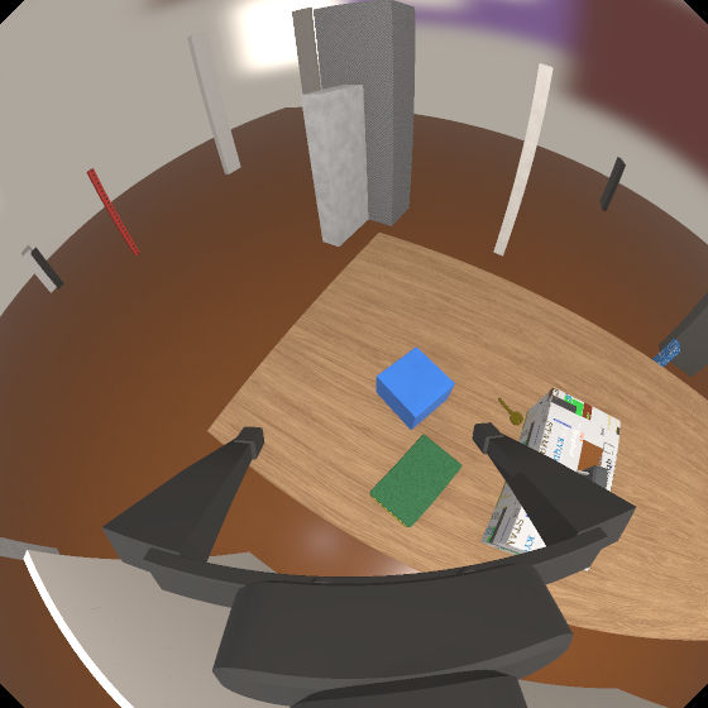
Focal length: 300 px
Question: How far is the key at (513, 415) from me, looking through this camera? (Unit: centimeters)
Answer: 40.0 cm

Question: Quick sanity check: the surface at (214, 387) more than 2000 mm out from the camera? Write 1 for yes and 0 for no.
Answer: 0

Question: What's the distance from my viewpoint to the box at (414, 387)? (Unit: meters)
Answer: 0.383 m

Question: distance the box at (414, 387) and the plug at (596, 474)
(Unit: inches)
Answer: 10.0 in

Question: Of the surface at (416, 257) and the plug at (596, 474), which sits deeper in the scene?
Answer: The surface at (416, 257)

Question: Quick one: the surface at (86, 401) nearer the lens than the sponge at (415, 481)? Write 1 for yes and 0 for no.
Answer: 0

